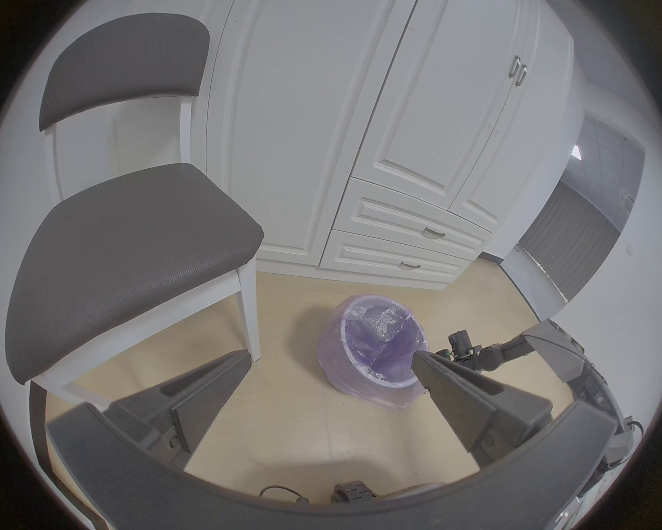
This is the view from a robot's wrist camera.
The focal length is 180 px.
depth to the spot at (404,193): 0.52 meters
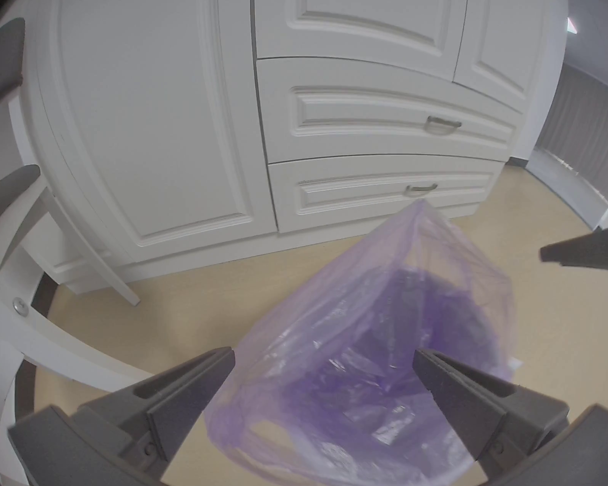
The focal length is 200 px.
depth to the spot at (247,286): 0.49 meters
